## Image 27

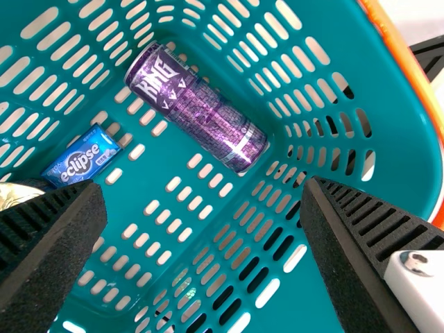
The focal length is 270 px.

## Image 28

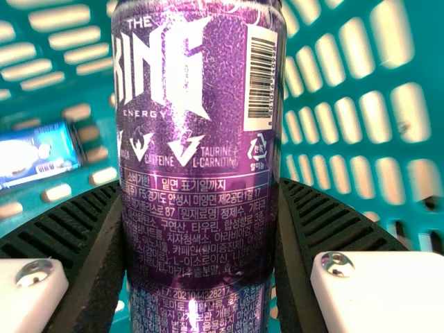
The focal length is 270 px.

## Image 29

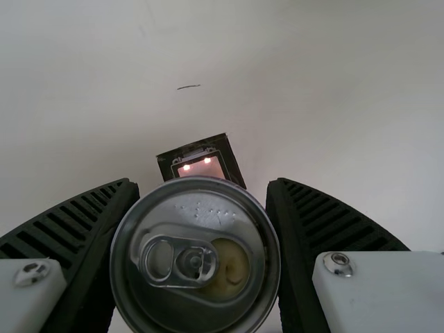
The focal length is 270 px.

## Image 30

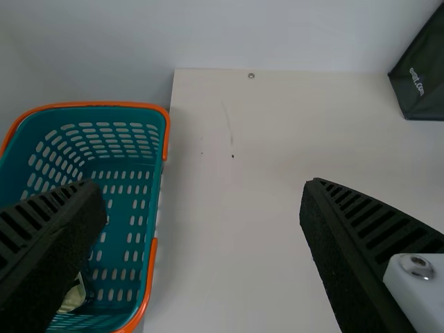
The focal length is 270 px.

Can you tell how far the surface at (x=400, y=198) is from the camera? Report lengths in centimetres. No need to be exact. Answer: 47
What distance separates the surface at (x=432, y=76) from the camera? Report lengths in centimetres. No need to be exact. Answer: 49
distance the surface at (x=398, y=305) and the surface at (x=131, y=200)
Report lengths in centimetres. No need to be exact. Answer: 60
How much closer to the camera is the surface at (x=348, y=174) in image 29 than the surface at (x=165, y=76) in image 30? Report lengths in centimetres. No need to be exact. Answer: 36
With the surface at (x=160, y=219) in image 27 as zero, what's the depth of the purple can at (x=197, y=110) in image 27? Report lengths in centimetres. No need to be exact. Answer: -6
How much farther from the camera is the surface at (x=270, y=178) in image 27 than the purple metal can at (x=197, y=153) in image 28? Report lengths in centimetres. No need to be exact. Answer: 23
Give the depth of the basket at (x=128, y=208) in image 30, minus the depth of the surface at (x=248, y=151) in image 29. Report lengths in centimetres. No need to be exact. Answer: 33
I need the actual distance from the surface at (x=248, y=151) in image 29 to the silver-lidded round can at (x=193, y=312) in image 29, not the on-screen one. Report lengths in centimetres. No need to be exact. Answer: 19
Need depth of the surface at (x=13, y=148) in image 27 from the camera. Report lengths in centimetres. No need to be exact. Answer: 22
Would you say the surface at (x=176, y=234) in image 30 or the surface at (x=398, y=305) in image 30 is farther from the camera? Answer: surface at (x=176, y=234) in image 30
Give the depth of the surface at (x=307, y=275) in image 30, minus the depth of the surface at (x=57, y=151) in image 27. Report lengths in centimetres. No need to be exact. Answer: 13
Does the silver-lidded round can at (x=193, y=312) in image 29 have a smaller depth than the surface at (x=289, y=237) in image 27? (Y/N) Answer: Y.
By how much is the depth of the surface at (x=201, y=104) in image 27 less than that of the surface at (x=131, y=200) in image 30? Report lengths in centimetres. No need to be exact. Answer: 34
